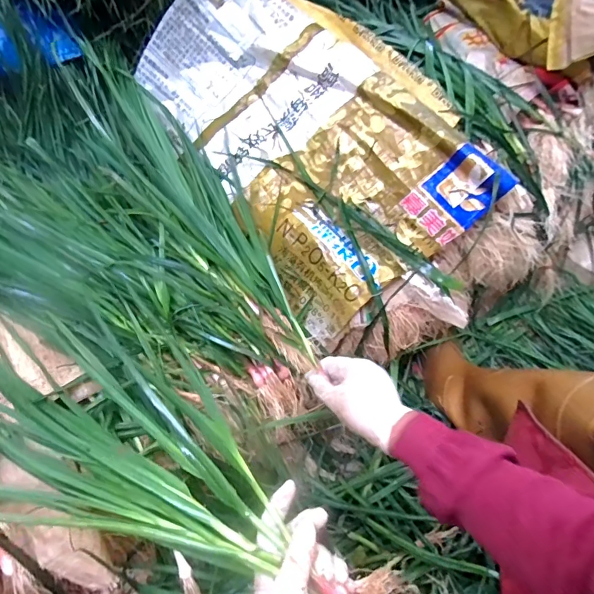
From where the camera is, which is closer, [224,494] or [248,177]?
[224,494]

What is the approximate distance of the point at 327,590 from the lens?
0.344 meters

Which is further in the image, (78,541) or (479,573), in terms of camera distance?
(479,573)

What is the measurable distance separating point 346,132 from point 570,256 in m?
0.680

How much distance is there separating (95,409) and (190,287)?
198 mm

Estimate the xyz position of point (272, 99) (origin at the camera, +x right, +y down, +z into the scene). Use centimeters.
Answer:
(-4.1, -33.3, 70.7)

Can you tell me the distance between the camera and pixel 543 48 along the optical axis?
2.556 ft

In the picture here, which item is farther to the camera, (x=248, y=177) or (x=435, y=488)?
(x=248, y=177)

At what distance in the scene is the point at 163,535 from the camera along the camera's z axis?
36.9 centimetres

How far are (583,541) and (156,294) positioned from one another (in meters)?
0.512

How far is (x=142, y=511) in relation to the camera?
38.4cm

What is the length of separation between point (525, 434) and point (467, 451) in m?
0.160

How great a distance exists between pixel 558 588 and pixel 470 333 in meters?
0.565

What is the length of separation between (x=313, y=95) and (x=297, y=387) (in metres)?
0.464

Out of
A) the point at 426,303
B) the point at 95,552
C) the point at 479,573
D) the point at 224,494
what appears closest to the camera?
the point at 224,494

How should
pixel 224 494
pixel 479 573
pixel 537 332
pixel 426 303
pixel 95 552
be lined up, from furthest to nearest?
1. pixel 537 332
2. pixel 426 303
3. pixel 479 573
4. pixel 95 552
5. pixel 224 494

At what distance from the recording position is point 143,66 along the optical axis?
713 millimetres

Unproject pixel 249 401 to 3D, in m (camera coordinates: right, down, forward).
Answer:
(-0.066, 0.145, 0.594)

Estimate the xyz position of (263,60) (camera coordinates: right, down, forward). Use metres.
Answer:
(-0.057, -0.395, 0.700)

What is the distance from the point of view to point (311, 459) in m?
0.664

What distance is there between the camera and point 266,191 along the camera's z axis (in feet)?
2.141

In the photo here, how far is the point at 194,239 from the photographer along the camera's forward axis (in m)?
0.620

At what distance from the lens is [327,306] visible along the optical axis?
0.627 metres
